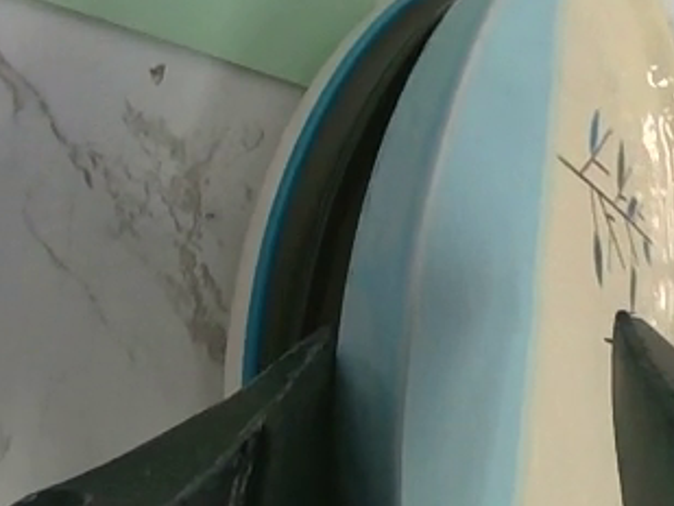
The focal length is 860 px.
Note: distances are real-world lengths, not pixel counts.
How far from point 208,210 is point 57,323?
0.120 ft

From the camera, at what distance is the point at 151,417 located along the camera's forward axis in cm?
16.9

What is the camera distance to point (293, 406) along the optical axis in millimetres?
109

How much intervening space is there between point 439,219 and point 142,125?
0.204ft

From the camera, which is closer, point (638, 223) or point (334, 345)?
point (334, 345)

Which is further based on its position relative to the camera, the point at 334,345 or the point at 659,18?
the point at 659,18

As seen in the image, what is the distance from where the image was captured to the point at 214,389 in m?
0.179

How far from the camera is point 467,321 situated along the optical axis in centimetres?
14.4

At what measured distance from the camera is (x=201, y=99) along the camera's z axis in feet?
0.572

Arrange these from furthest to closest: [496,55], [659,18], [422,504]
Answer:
[659,18]
[496,55]
[422,504]

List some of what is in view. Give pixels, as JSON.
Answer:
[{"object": "sprig plate", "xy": [533, 341]}]

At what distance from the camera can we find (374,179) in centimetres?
13.8

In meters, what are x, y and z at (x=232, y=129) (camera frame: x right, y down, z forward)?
(-0.021, -0.025, 0.180)

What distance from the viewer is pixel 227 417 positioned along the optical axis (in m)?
0.103

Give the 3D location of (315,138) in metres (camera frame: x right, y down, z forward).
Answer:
(-0.004, -0.021, 0.162)

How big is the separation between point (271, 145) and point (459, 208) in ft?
0.199

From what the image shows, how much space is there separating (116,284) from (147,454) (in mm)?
73

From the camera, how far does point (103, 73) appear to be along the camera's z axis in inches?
6.25
